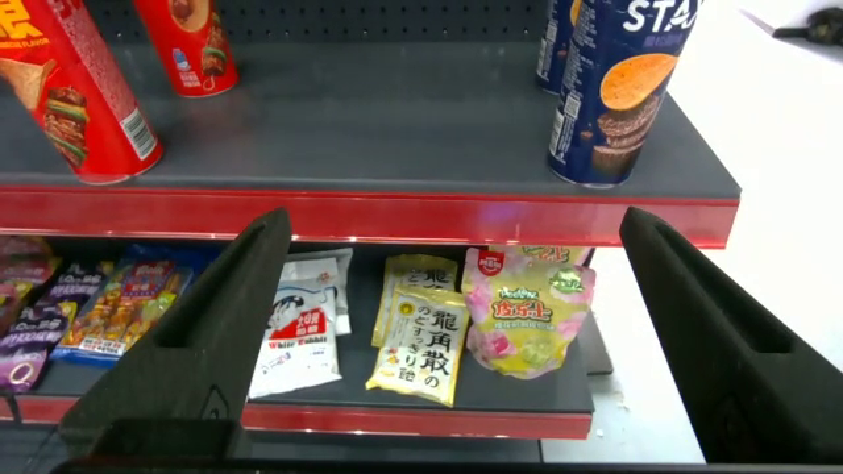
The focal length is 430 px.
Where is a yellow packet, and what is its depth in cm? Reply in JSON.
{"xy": [416, 366], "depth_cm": 66.9}
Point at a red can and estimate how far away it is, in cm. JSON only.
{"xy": [59, 71], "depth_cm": 27.5}
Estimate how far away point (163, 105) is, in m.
0.43
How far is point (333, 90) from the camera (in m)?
0.45
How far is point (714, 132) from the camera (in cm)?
222.0
